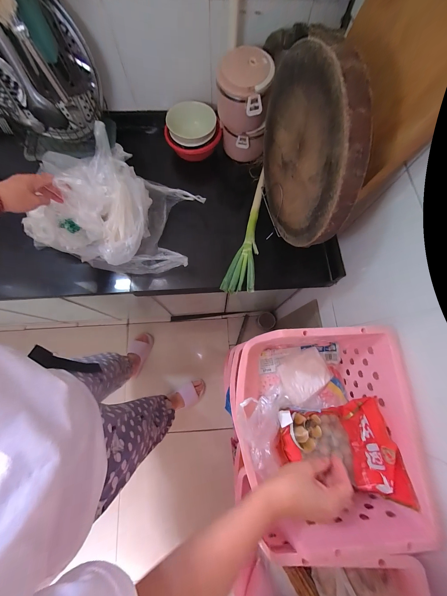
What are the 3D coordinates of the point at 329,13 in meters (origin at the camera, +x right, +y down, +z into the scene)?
(0.262, -0.705, 0.534)

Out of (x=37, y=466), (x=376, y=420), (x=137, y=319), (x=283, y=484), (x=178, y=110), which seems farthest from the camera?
(x=137, y=319)

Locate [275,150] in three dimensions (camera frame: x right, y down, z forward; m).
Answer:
(0.130, -0.367, 0.535)

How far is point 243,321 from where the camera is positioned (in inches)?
52.54

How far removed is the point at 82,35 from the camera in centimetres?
53.4

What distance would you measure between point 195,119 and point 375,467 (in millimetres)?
1028

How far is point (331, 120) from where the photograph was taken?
33.1cm

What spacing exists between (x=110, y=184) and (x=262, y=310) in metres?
0.973

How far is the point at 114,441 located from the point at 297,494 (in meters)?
0.385

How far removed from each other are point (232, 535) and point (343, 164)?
1.799 ft

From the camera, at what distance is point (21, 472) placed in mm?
196

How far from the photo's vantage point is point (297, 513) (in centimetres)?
30.6

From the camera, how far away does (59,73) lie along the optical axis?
497 millimetres

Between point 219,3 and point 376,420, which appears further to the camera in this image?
point 219,3

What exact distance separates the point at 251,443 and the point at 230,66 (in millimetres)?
881

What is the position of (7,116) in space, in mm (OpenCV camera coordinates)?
(-550, -461, 547)

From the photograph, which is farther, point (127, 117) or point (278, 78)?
point (127, 117)

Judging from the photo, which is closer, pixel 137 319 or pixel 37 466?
pixel 37 466

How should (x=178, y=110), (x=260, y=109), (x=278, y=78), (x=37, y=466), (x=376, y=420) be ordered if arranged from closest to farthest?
1. (x=37, y=466)
2. (x=376, y=420)
3. (x=278, y=78)
4. (x=260, y=109)
5. (x=178, y=110)

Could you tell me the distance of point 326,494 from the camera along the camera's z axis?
307mm

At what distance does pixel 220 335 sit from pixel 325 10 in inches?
73.10

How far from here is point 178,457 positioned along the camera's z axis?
106.7cm

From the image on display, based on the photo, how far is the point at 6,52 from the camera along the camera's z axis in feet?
1.442
